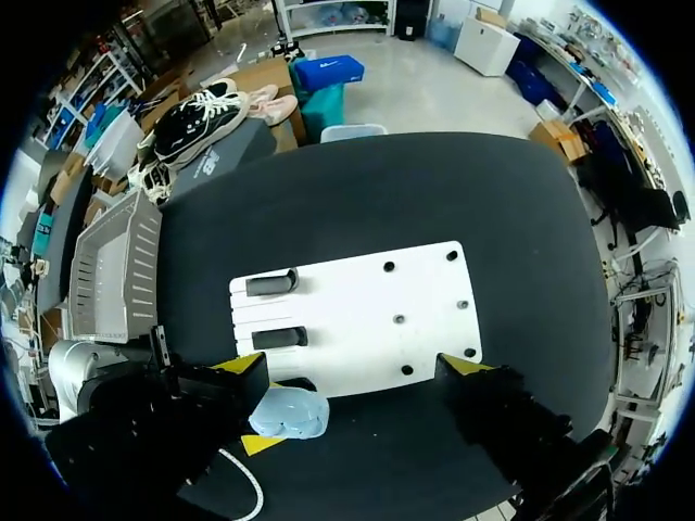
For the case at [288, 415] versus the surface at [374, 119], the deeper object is the surface at [374, 119].
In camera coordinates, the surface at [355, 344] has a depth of 24.9 centimeters.
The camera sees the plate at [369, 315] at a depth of 25.5 centimeters.
